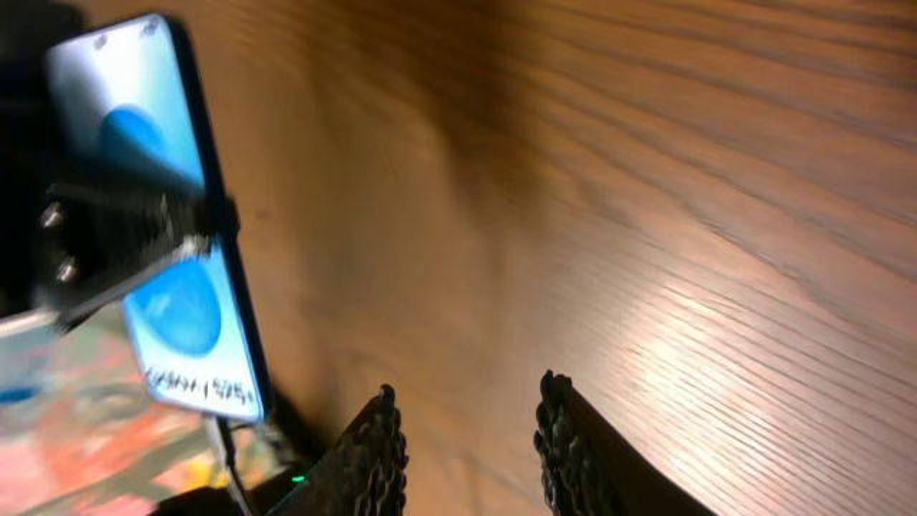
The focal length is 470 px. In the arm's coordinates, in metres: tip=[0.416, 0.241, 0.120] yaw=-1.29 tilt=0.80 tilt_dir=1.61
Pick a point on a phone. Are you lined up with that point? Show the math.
Phone: at (125, 91)
Spot straight below the gripper: (687, 287)
Gap right in the picture ~ -0.144 m
Gap up in the picture ~ 0.073 m
Picture right, in the arm's axes = (cos(yaw), sin(yaw)) = (cos(-1.29), sin(-1.29)) = (0.277, -0.961)
Picture up, in the arm's axes = (-sin(yaw), cos(yaw)) = (0.961, 0.277)
Move = gap right * picture right + gap up * picture up = -0.144 * (0.277, -0.961) + 0.073 * (0.961, 0.277) = (0.030, 0.159) m
New position = tip + move = (0.416, 0.241) + (0.030, 0.159) = (0.446, 0.400) m
Distance to move = sqrt(0.030**2 + 0.159**2) = 0.162 m
Lined up (within 0.02 m)? 0.162 >= 0.02, so no
